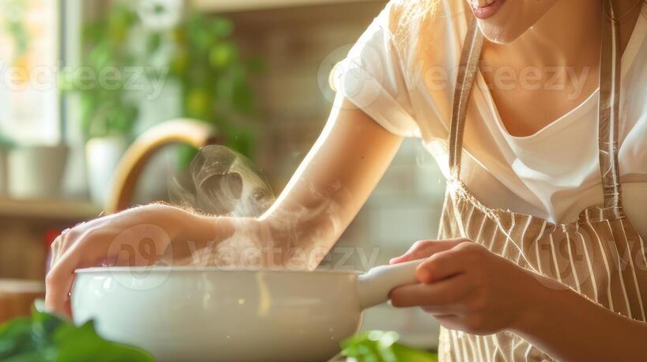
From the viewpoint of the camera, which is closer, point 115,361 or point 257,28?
point 115,361

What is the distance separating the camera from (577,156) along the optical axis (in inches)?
60.1

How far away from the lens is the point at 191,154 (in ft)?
10.00

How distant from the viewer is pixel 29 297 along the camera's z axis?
2193mm

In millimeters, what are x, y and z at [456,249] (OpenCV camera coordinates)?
(104, 53, 1016)

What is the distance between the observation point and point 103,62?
129 inches

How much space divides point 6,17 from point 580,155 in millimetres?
2087

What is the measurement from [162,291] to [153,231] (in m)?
0.43

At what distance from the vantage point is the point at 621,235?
58.6 inches

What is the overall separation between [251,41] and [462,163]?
203 centimetres

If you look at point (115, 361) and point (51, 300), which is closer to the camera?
point (115, 361)

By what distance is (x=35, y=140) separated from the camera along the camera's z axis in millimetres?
3361

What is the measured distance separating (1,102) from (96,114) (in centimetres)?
24

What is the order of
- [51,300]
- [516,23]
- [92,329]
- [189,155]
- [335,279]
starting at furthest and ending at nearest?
1. [189,155]
2. [516,23]
3. [51,300]
4. [335,279]
5. [92,329]

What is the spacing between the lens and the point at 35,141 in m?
3.29

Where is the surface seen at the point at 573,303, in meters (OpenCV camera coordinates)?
(0.22, 0.11, 1.15)

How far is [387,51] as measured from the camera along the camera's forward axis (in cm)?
163

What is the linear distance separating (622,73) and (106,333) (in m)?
0.81

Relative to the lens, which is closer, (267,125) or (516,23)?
(516,23)

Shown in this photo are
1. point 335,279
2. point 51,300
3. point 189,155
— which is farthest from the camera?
point 189,155

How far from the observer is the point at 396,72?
5.32ft

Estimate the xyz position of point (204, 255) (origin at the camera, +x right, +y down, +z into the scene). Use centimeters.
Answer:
(-12, 8, 134)

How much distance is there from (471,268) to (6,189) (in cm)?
218
